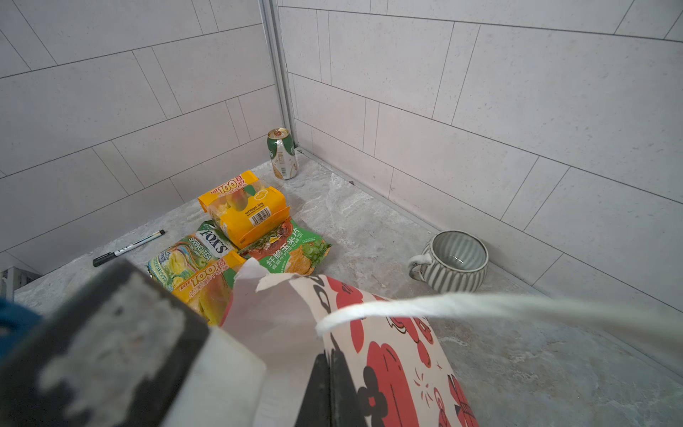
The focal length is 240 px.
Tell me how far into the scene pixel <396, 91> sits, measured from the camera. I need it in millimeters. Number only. 464
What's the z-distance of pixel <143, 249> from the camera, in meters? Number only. 0.535
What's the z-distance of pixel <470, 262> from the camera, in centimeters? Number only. 42.1
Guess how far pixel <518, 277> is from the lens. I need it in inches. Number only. 18.1
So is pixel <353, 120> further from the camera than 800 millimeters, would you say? No.
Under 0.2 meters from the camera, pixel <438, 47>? No.
